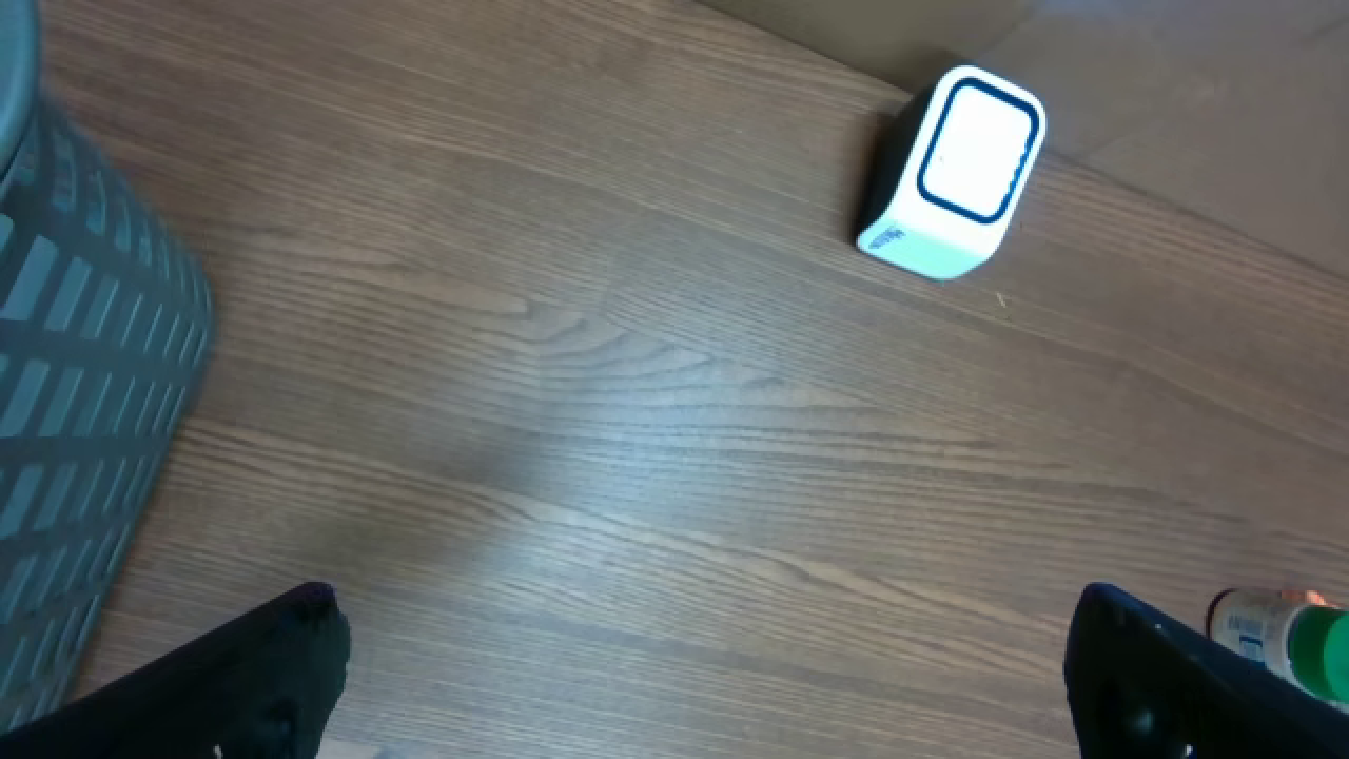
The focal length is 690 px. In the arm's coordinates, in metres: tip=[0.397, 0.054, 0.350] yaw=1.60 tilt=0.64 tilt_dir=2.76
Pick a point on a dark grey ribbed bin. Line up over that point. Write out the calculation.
Dark grey ribbed bin: at (106, 292)
Where the gripper would land: (517, 498)
Error right in the image ≈ -0.159 m
Error up in the image ≈ 0.083 m
Image right, in the arm's axes = (cos(yaw), sin(yaw)) = (cos(1.60), sin(1.60)) = (-0.029, 1.000)
Image up, in the arm's axes = (-sin(yaw), cos(yaw)) = (-1.000, -0.029)
Move = error right × image right + error up × image up = -0.159 × (-0.029, 1.000) + 0.083 × (-1.000, -0.029) = (-0.078, -0.161) m
Target = tip + move = (0.397, 0.054) + (-0.078, -0.161) = (0.319, -0.107) m
Length of the move = √((-0.078)² + (-0.161)²) = 0.179 m
Lined up before moving (within 0.02 m)? 0.179 ≥ 0.02, so no
